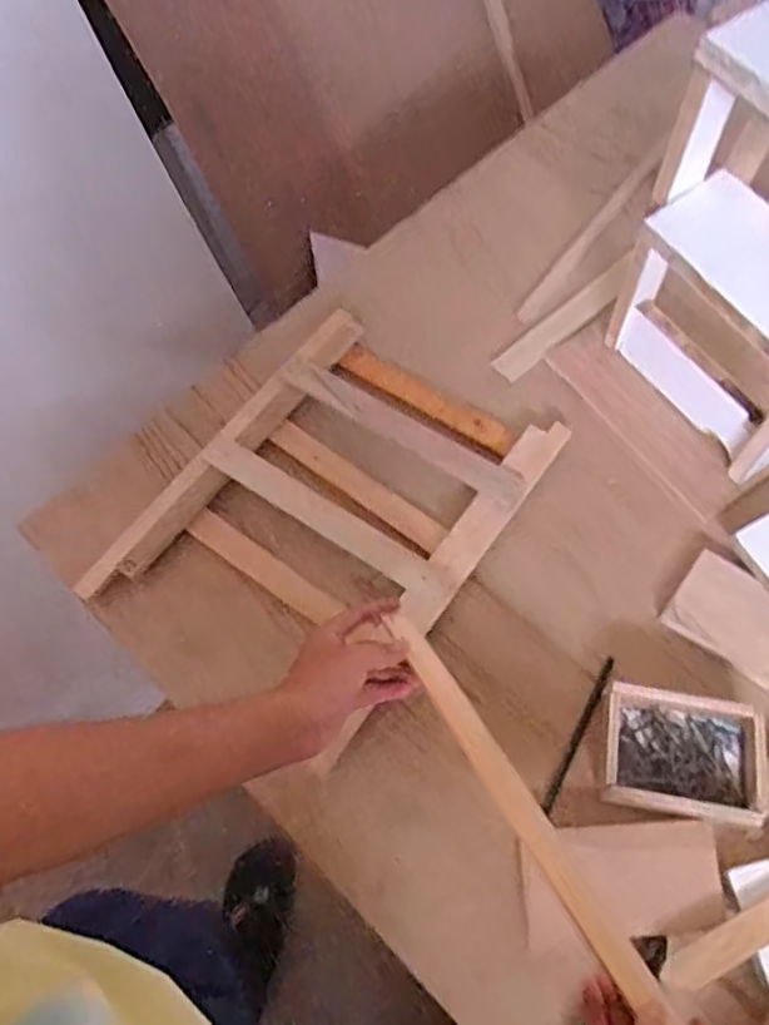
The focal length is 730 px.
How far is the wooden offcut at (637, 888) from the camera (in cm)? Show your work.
Edge pixels: (522, 897), (720, 876)
True size ≈ 16.3 cm
Size in pixels = sqrt((720 - 522)^2 + (897 - 876)^2) = 199 px
Distance from the camera = focal length * true size / size in pixels = 730 * 16.3 / 199 = 59.8 cm
